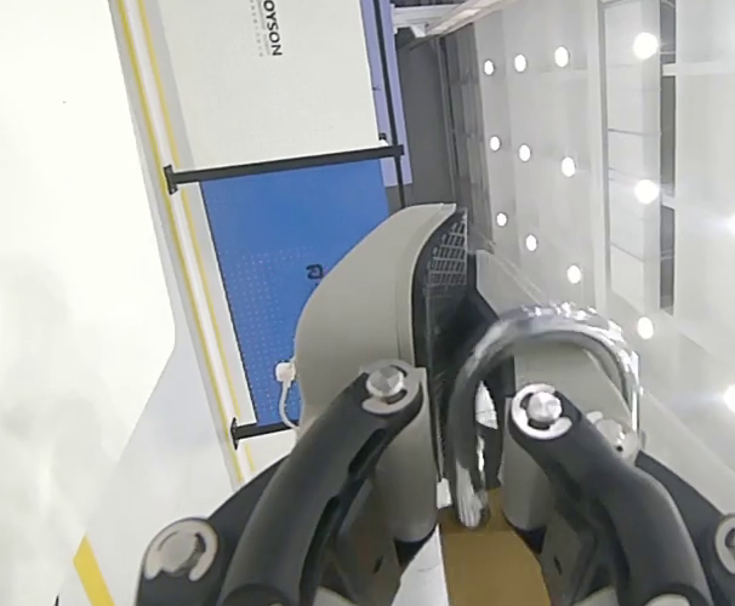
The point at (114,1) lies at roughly 9 feet from the camera.
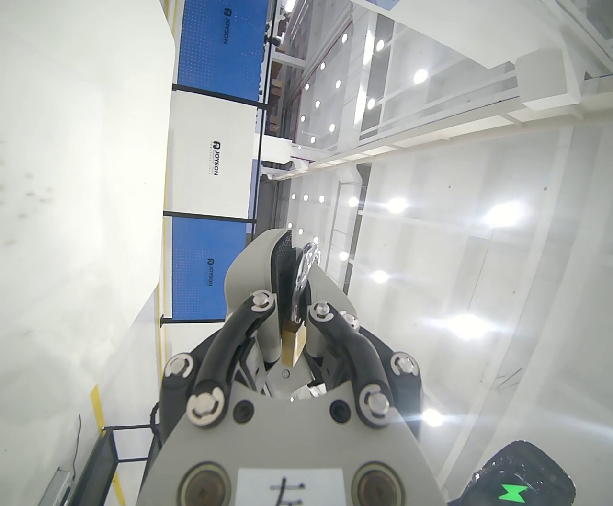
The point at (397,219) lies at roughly 22 feet from the camera.
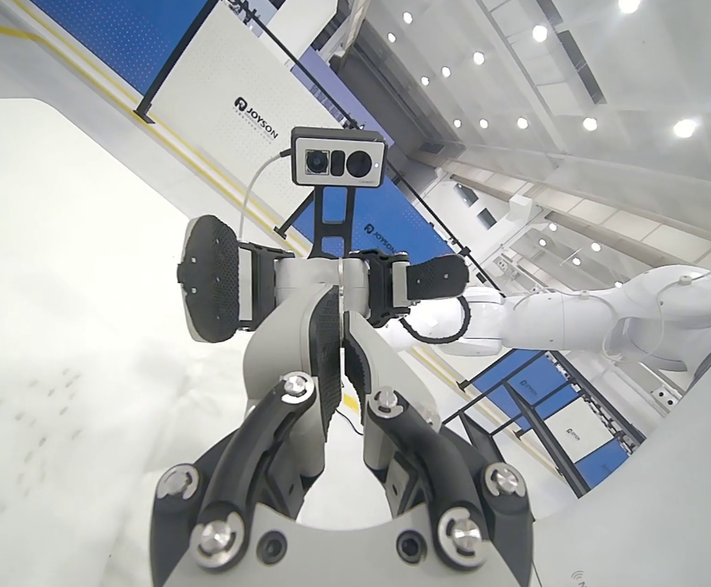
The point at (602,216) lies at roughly 21 feet from the camera.
